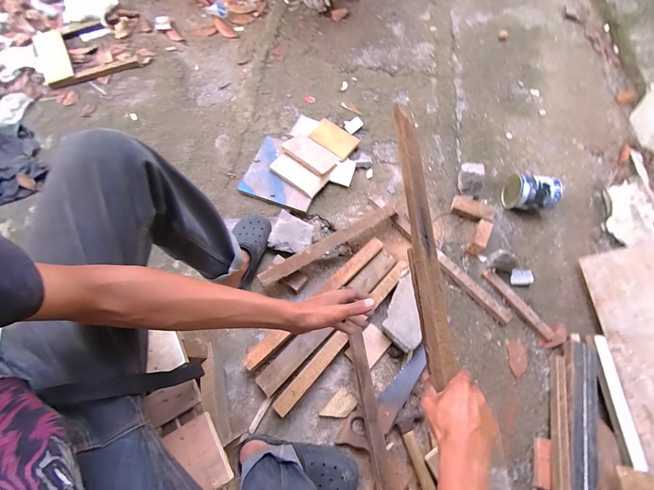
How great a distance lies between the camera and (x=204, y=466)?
1.554 ft

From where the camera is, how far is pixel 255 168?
103.6 centimetres

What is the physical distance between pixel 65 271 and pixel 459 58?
1.66 meters

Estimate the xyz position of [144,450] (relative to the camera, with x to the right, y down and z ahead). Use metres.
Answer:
(-0.227, 0.255, 0.360)

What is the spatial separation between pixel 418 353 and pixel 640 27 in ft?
6.15

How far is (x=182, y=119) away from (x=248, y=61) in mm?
444

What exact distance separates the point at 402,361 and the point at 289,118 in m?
0.97

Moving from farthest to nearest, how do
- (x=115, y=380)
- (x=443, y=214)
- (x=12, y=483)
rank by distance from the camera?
(x=443, y=214) → (x=115, y=380) → (x=12, y=483)

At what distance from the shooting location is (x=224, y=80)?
4.140ft

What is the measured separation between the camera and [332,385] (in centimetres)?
76.1

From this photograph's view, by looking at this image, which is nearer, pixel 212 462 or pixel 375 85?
pixel 212 462

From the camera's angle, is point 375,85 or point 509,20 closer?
point 375,85

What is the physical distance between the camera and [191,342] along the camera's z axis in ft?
2.34

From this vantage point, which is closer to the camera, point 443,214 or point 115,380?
point 115,380

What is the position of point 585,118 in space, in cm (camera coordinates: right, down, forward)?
(107.0, -52.3, 120.3)

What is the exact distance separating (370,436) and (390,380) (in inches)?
6.20

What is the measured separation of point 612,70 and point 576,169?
72.3 centimetres

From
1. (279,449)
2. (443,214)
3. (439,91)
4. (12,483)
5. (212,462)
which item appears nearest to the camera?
(12,483)

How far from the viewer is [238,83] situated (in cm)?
125.5

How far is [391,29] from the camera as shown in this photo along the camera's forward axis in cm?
150.9

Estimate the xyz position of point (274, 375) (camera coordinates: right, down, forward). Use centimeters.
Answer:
(-13.2, 33.0, 73.5)

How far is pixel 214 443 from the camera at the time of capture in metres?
0.48

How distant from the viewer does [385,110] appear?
1.21m
